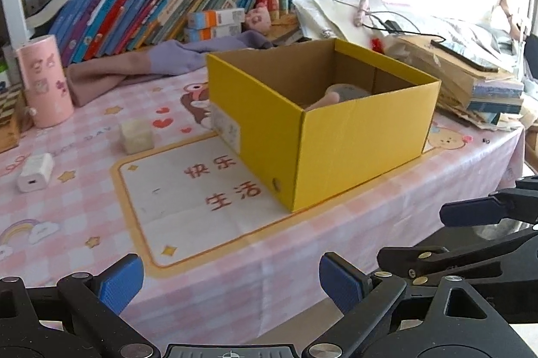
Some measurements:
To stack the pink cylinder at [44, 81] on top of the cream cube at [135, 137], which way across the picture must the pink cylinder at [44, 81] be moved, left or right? right
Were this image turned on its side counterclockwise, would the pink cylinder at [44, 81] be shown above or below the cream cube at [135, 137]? below
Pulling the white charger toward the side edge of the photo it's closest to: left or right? left
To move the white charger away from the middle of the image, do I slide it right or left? left
